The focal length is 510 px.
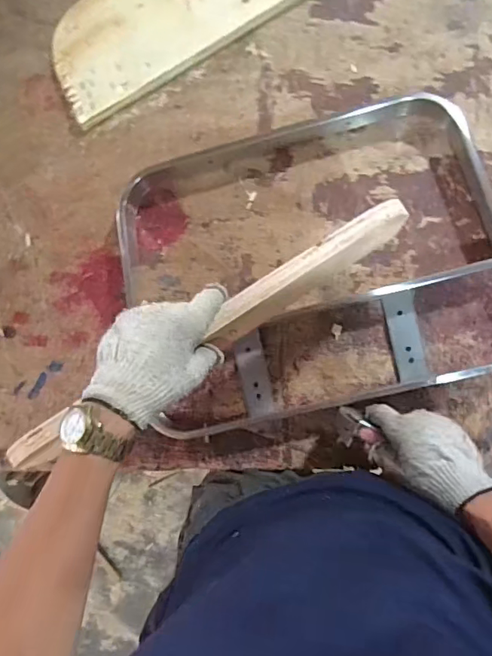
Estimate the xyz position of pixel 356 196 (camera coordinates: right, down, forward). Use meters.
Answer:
(0.138, -0.160, 0.639)

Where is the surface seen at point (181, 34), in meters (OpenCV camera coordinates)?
(-0.078, -0.364, 0.674)

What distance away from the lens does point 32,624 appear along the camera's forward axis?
1.227 feet

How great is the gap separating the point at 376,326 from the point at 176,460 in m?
0.307

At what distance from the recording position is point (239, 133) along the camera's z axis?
2.179 ft

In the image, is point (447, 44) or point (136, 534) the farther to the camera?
point (136, 534)

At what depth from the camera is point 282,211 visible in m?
0.653

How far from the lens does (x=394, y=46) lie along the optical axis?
0.641 m

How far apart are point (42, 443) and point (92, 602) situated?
3.623 ft

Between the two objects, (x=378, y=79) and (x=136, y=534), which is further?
(x=136, y=534)

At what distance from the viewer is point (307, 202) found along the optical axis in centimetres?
64.8

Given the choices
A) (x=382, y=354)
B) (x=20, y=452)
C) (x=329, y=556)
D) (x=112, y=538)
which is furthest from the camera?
(x=112, y=538)

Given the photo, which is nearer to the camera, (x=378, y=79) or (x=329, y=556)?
(x=329, y=556)

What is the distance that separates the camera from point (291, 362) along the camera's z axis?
25.07 inches

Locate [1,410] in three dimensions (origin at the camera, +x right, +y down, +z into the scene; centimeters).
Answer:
(-32.1, 11.1, 68.3)

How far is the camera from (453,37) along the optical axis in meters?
0.631

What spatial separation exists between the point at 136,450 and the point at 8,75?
0.513m

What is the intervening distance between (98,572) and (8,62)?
3.933 feet

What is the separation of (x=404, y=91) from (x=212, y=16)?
0.256 metres

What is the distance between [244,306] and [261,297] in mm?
18

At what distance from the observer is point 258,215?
2.156ft

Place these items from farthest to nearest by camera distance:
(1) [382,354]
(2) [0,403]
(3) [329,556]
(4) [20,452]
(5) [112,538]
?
(5) [112,538] > (2) [0,403] > (1) [382,354] > (4) [20,452] > (3) [329,556]

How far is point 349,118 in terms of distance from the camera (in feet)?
2.065
